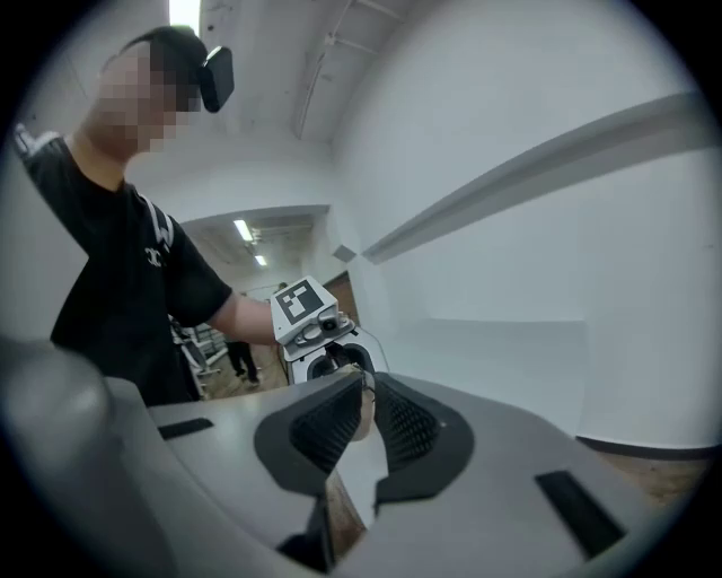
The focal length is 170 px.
From the camera's viewpoint, the closer of the surface at (351, 193) and the surface at (254, 246) is the surface at (351, 193).
The distance between the lens and the surface at (326, 365) is 0.21 meters.
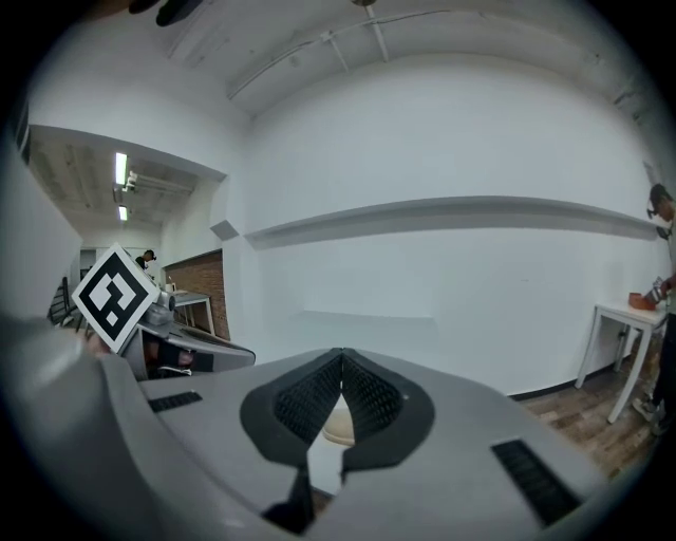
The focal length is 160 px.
From the camera's viewpoint, the closer of the surface at (316, 297) and the surface at (269, 262) is the surface at (316, 297).
The distance between the lens and the surface at (451, 175) is 0.74 meters.
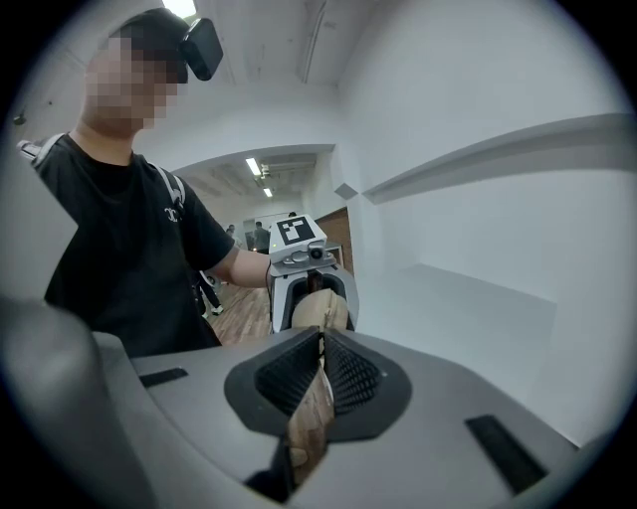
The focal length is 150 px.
From the camera's viewpoint, the closer of the surface at (344, 306) and the surface at (436, 160) is the surface at (344, 306).
The distance between the lens and the surface at (412, 261) is 1.27 meters.
